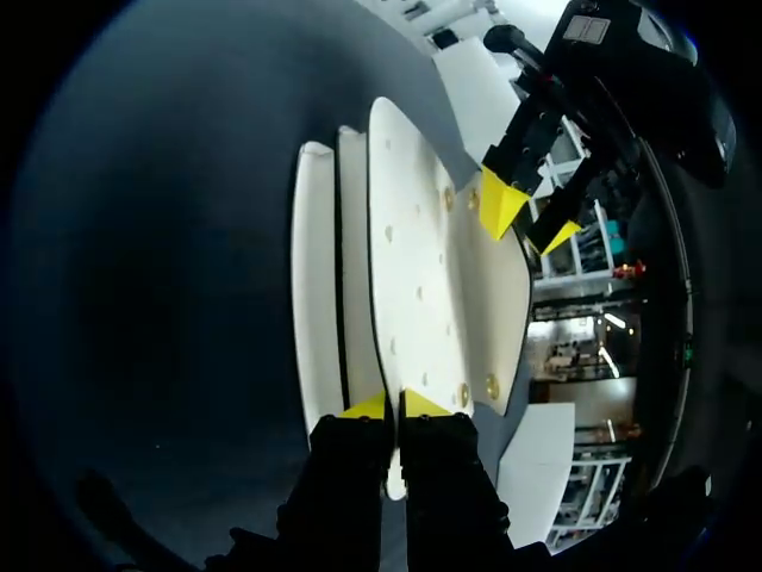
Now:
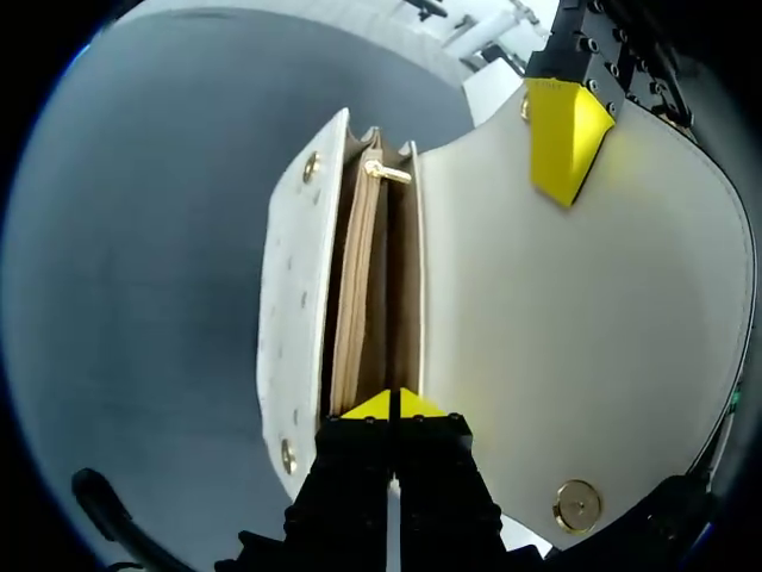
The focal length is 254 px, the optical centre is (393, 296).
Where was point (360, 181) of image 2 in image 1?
moved
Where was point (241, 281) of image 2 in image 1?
[230, 222]
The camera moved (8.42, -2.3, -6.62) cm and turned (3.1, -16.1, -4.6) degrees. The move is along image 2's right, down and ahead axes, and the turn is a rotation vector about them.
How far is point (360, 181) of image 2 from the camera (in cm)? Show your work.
In image 1: it moved, so can't triangulate
Depth ≈ 10.7 cm
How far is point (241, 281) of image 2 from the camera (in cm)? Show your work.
In image 1: (230, 222)
Lens distortion: too large to triangulate
Depth ≈ 18.8 cm
